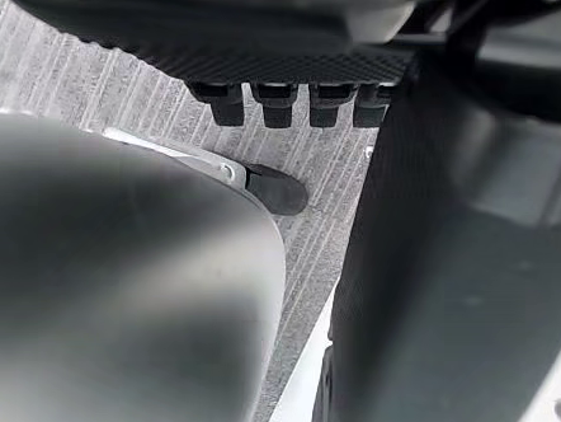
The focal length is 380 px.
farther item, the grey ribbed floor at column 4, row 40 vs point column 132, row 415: grey ribbed floor at column 4, row 40
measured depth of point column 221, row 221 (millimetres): 84
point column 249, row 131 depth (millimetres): 628
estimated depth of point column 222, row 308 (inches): 3.2
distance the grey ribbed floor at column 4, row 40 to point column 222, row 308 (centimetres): 72.9
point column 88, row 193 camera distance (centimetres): 7.3
